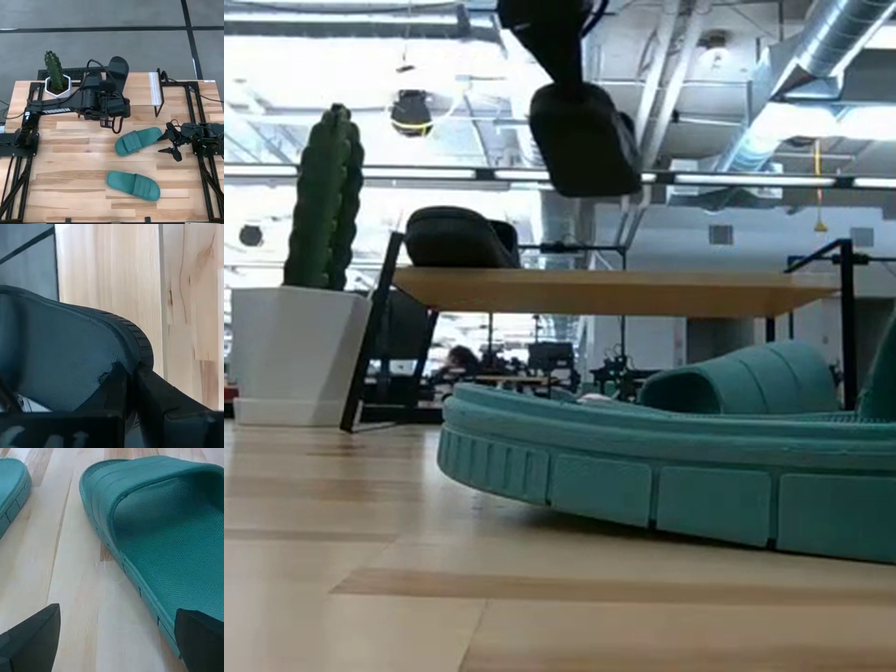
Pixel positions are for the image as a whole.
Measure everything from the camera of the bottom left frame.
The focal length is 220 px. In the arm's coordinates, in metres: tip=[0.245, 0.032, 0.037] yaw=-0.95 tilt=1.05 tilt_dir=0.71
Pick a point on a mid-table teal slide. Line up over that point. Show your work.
Mid-table teal slide: pixel (185, 551)
Spot straight below the gripper: (123, 652)
Gap right in the image: about 0.052 m
Gap up in the image: about 0.064 m
Image right, in the arm's axes = (cos(yaw), sin(yaw)) = (cos(-0.95), sin(-0.95)) = (0.582, -0.813)
Image up, in the arm's axes = (-sin(yaw), cos(yaw)) = (0.813, 0.582)
Move = gap right * image right + gap up * image up = 0.052 * (0.582, -0.813) + 0.064 * (0.813, 0.582) = (0.082, -0.005) m
Goal = tip + move = (0.245, 0.032) + (0.082, -0.005) = (0.327, 0.027) m
Length of the move = sqrt(0.082^2 + (-0.005)^2) = 0.082 m
Already lined up (within 0.02 m)? 0.082 >= 0.02, so no
